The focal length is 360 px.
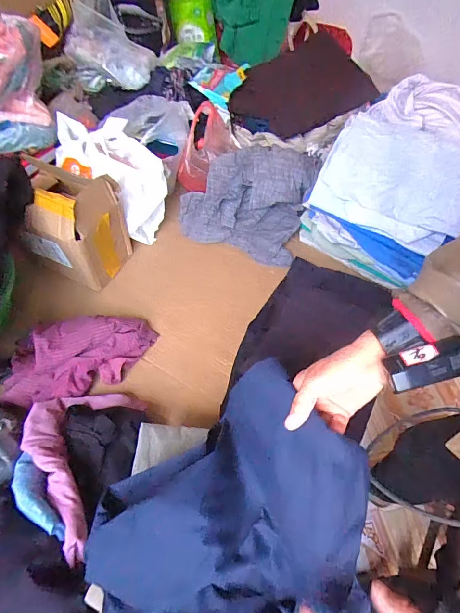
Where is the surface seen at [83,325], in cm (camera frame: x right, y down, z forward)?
(-27.7, 3.6, 67.4)

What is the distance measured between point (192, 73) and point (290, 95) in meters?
0.302

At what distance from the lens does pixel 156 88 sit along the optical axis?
40.12 inches

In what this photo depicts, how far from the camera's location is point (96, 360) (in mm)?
673

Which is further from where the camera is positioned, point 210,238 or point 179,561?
point 210,238

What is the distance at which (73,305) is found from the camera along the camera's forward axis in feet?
2.555

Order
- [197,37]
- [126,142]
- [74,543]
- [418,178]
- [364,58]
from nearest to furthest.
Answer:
[74,543] → [418,178] → [126,142] → [197,37] → [364,58]

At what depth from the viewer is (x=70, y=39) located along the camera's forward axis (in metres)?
1.077

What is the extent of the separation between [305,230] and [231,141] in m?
0.309

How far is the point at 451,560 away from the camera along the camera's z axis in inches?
31.00

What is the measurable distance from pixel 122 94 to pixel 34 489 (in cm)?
108.1

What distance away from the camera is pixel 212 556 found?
1.266 feet

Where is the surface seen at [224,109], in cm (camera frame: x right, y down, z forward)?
(-1.6, -58.1, 105.3)

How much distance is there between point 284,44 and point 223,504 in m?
1.937

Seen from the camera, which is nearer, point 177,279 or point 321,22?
point 177,279

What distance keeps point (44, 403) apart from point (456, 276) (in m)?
0.624

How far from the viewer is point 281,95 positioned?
3.526 ft

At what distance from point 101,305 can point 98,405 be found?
25.5cm

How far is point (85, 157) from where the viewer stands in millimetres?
823

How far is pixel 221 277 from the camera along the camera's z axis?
854 mm

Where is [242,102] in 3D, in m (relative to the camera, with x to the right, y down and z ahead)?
(0.038, -0.603, 1.056)

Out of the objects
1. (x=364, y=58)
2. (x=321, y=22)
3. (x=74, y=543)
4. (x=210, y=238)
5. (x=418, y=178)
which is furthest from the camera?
(x=364, y=58)

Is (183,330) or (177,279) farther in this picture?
(177,279)
